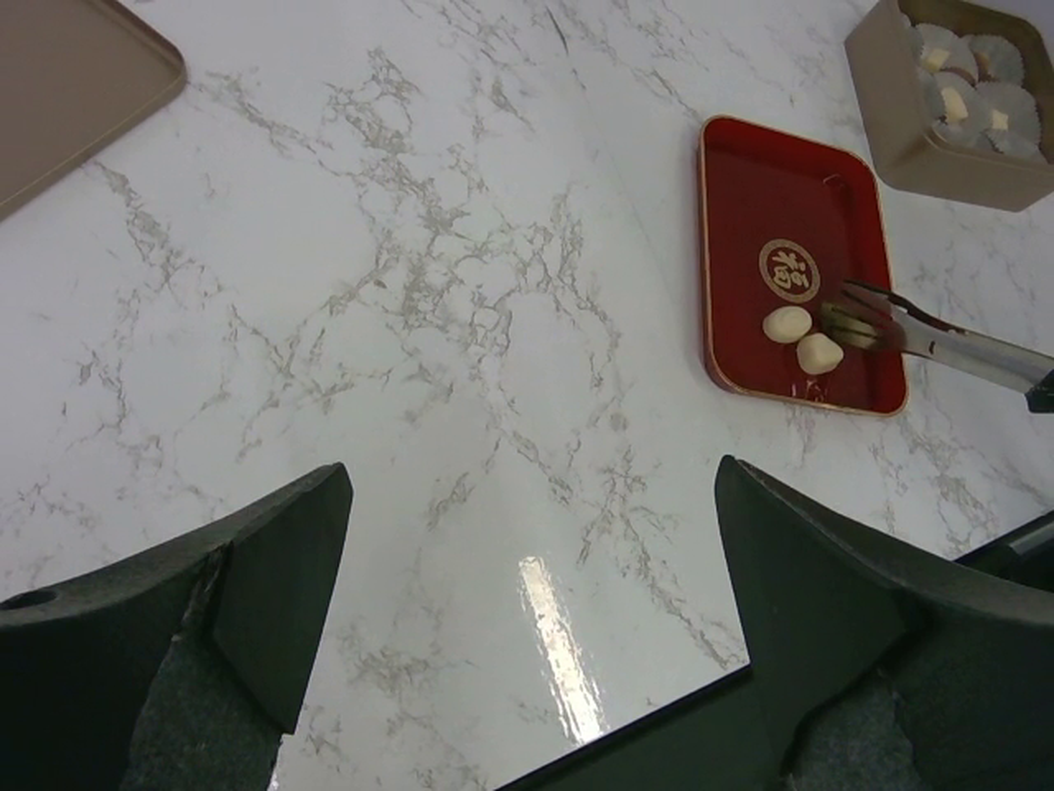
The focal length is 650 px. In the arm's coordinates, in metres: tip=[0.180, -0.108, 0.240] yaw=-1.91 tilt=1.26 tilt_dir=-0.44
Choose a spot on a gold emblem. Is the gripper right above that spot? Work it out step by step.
Gold emblem: pixel (788, 267)
Spot straight below the gripper: (420, 575)
Error right in the picture ≈ 0.273 m
Error up in the picture ≈ 0.238 m
Picture right, in the arm's axes = (cos(yaw), sin(yaw)) = (cos(-1.91), sin(-1.91)) = (-0.333, -0.943)
Picture up, in the arm's axes = (-sin(yaw), cos(yaw)) = (0.943, -0.333)
Move = error right · picture right + error up · picture up = 0.273 · (-0.333, -0.943) + 0.238 · (0.943, -0.333) = (0.134, -0.337) m
Target = tip + move = (0.180, -0.108) + (0.134, -0.337) = (0.314, -0.445) m
Length of the move = √(0.134² + (-0.337)²) = 0.363 m
Lined up (within 0.02 m)? 0.363 ≥ 0.02, so no
